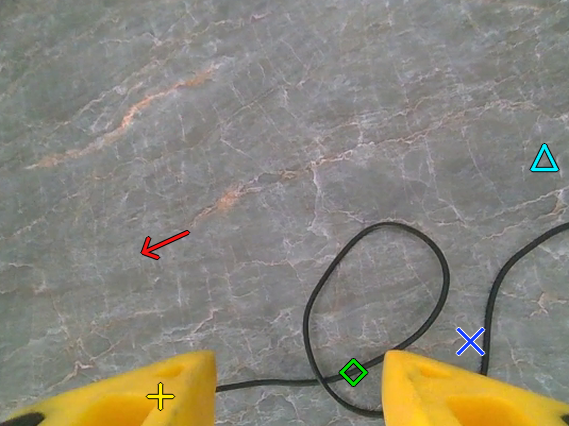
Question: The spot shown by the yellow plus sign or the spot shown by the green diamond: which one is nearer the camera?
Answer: the spot shown by the yellow plus sign

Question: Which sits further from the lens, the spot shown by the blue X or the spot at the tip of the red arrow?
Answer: the spot at the tip of the red arrow

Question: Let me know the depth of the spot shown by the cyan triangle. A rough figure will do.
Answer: around 0.22 m

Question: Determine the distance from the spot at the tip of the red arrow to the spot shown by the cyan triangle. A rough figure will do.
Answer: around 0.26 m

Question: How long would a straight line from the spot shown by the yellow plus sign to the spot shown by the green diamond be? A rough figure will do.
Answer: around 0.17 m

